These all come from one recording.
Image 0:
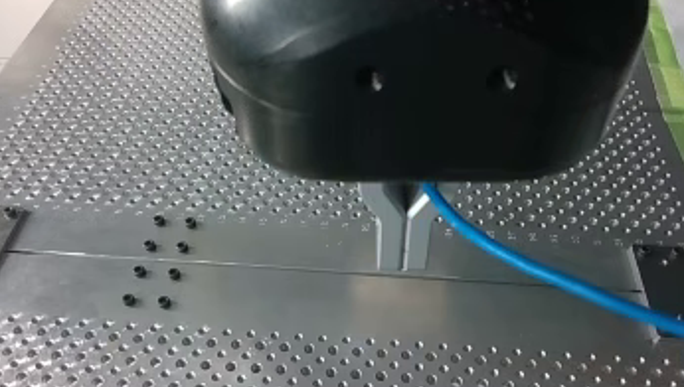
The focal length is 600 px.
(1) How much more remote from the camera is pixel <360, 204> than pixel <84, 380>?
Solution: 0.129 meters.
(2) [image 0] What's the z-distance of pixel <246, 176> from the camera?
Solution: 0.623 meters.
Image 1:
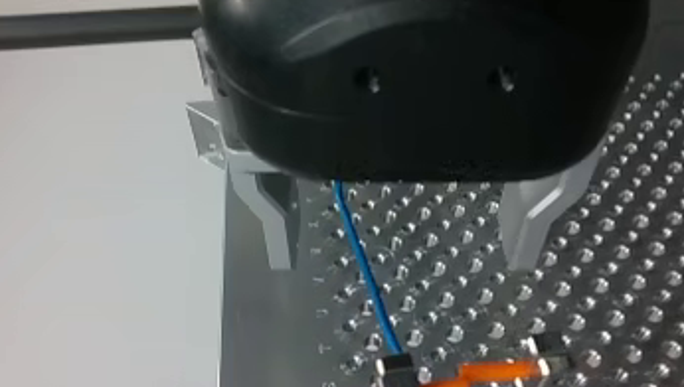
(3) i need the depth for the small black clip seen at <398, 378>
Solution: 0.095 meters.
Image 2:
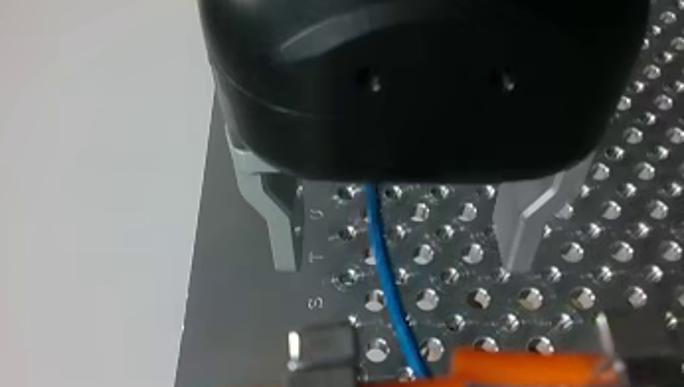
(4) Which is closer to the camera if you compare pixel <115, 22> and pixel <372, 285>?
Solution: Pixel <372, 285>.
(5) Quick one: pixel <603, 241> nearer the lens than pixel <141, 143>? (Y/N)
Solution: Y.
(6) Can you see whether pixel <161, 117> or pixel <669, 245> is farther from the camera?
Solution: Pixel <161, 117>.
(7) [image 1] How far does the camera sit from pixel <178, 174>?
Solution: 0.387 meters.
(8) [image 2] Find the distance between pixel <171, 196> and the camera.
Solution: 0.260 meters.
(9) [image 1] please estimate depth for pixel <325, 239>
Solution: 0.328 meters.
